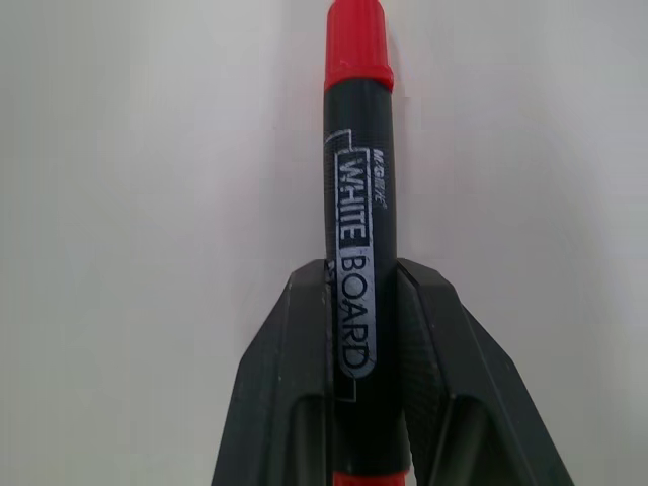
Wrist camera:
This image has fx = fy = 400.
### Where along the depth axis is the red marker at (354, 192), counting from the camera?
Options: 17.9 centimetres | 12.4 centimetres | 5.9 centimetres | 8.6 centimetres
8.6 centimetres

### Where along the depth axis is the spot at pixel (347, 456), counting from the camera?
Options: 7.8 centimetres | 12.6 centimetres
7.8 centimetres

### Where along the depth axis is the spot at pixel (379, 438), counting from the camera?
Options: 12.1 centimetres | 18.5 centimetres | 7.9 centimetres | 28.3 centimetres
7.9 centimetres

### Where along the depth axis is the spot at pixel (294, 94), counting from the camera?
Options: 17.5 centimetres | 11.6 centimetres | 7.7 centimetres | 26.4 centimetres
11.6 centimetres

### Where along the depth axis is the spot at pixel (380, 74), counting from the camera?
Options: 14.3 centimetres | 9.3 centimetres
9.3 centimetres

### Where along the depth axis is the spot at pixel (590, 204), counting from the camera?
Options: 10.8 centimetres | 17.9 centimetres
10.8 centimetres

